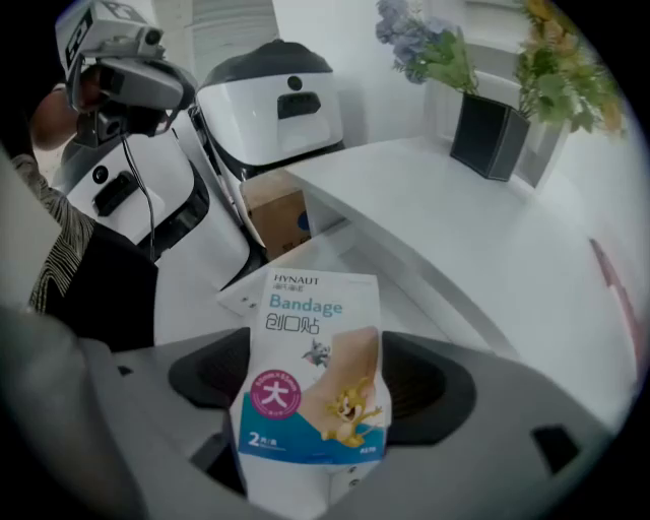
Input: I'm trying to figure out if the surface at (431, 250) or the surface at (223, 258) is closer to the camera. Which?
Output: The surface at (431, 250)
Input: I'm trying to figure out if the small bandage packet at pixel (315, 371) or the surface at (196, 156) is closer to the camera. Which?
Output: The small bandage packet at pixel (315, 371)
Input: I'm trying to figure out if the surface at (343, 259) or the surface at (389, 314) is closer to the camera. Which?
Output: The surface at (389, 314)
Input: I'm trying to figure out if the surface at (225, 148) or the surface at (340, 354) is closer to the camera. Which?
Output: The surface at (340, 354)
